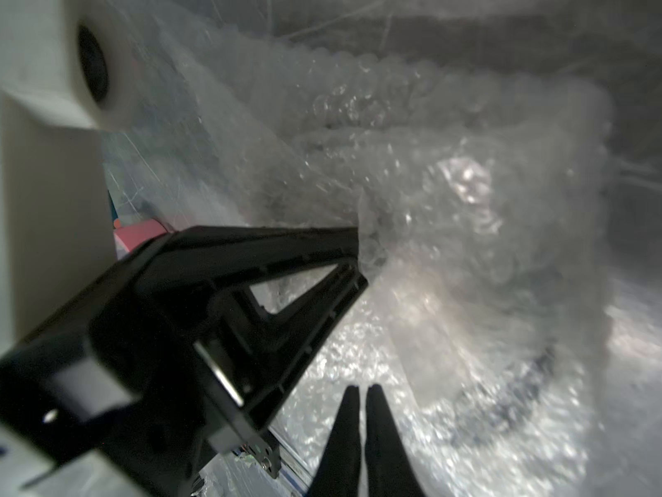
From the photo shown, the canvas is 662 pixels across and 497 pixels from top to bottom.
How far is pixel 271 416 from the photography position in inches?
4.03

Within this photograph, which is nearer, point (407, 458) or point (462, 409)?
point (407, 458)

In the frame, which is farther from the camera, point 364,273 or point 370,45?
point 364,273

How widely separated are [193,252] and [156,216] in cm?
27.8

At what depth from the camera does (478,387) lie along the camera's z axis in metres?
0.127

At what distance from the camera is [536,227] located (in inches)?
3.51

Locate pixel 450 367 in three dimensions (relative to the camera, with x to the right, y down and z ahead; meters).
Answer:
(0.059, 0.054, 0.134)

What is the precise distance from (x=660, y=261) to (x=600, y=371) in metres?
0.041

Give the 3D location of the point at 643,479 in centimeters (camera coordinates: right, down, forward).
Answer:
(11.7, 8.1, 9.8)

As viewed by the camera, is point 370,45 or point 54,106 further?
point 370,45

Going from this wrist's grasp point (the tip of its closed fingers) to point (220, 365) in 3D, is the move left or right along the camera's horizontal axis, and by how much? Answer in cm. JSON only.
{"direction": "left", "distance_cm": 4.1}

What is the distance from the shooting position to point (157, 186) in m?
0.293

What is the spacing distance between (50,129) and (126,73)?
24 mm

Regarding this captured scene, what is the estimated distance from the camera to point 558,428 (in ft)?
0.357

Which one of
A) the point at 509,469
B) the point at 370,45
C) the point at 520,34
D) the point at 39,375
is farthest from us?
the point at 509,469

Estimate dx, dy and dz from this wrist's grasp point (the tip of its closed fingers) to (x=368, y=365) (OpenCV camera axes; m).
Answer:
(0.018, 0.018, 0.078)

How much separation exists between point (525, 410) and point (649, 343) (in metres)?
0.053

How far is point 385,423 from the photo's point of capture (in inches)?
2.95

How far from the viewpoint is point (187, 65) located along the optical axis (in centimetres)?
18.7

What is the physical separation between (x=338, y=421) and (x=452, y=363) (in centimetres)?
8.1

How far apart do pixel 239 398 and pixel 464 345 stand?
0.316 feet

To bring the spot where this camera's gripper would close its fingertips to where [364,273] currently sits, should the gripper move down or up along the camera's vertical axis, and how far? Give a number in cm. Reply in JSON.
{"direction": "up", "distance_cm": 3.7}

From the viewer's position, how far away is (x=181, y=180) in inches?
9.97

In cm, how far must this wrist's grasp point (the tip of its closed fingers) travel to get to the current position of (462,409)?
7.8

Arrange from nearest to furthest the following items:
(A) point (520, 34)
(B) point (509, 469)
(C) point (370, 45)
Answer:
1. (A) point (520, 34)
2. (C) point (370, 45)
3. (B) point (509, 469)

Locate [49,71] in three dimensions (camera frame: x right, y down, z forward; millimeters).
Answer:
(-62, -36, 65)

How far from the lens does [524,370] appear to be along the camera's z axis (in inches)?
4.33
